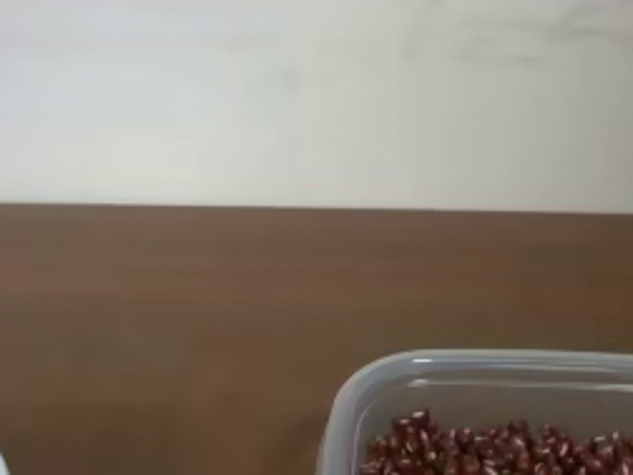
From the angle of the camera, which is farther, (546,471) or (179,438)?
(179,438)

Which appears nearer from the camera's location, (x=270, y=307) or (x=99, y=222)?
(x=270, y=307)

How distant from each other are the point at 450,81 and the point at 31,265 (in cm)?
31.6

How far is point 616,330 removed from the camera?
0.462m

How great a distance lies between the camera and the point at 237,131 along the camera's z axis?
0.616m

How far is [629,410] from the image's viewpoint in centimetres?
30.2

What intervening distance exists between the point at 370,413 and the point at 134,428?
5.89 inches

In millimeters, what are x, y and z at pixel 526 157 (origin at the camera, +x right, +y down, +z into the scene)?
(155, -59, 600)

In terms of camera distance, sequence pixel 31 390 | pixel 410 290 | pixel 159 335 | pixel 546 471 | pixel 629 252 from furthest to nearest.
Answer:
pixel 629 252
pixel 410 290
pixel 159 335
pixel 31 390
pixel 546 471

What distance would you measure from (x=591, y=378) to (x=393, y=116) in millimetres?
330

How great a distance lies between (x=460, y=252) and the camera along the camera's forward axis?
1.830 feet

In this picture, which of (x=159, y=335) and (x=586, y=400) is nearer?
(x=586, y=400)

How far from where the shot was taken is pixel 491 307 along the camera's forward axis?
1.606 ft

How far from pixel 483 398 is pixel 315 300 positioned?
0.207 metres

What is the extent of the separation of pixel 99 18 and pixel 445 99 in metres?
0.251

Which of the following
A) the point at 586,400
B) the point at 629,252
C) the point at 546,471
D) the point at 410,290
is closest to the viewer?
the point at 546,471

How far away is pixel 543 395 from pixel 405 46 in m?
0.332

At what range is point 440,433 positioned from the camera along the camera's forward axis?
30.5cm

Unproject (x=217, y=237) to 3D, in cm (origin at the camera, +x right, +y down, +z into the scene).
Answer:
(-7.0, 0.1, 58.9)

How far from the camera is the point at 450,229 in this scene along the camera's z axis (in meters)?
0.592

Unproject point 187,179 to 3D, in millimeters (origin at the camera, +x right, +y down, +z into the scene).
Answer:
(-98, -43, 636)

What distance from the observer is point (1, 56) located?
0.611m

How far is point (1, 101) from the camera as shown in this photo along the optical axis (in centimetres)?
62.6
